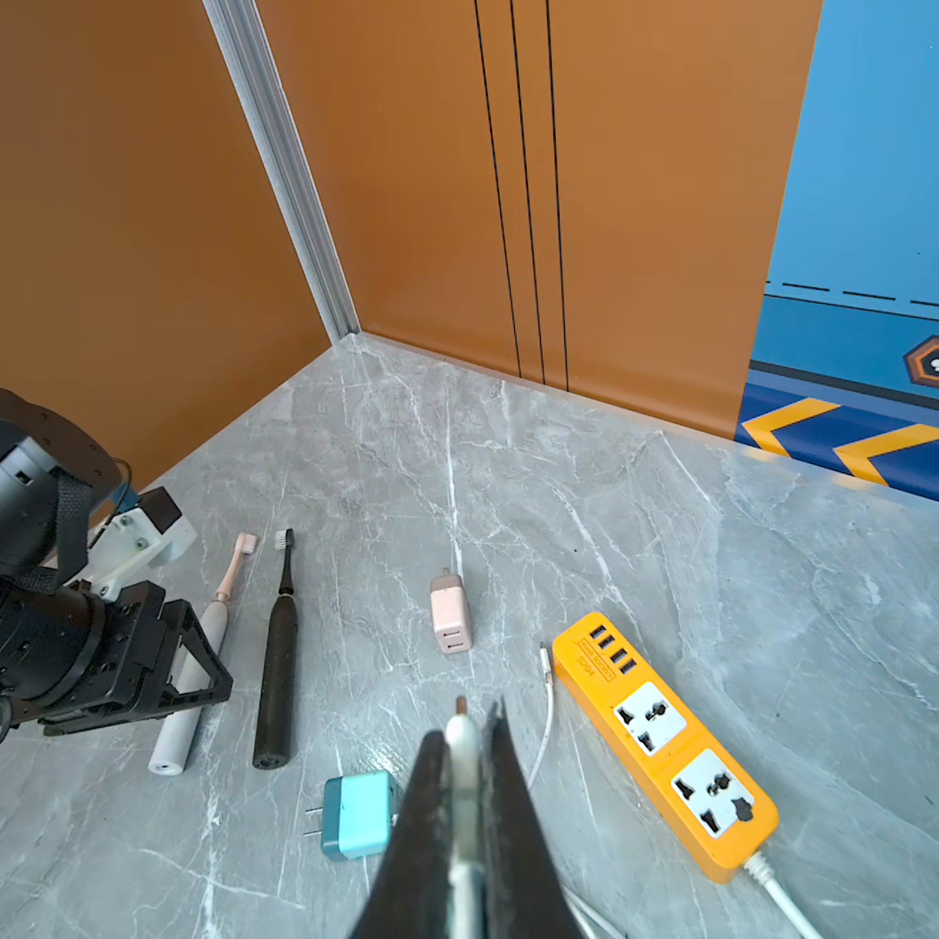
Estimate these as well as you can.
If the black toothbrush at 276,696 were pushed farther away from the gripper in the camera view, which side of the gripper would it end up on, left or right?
left
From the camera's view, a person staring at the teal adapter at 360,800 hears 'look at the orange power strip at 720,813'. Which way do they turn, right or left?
right
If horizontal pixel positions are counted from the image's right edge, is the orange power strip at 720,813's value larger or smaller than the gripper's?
smaller
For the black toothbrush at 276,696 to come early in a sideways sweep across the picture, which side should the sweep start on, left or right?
left
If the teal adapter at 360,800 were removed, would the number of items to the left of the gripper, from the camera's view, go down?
yes
